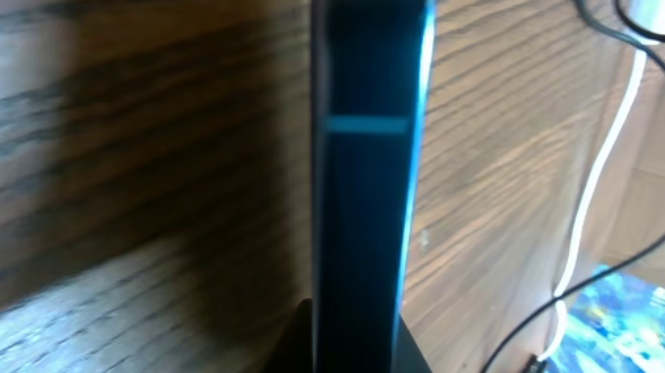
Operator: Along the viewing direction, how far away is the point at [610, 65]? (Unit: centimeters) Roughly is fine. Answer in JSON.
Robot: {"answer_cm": 37}
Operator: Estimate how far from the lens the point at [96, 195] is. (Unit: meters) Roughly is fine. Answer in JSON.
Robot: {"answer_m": 0.08}
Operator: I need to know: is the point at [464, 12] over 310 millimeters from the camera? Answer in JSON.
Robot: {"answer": false}
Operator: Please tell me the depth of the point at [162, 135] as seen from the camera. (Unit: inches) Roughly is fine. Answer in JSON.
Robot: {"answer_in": 3}
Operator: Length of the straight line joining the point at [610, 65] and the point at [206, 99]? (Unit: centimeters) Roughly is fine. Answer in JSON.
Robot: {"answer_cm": 40}
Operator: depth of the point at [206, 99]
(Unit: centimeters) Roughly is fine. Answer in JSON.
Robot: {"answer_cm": 9}
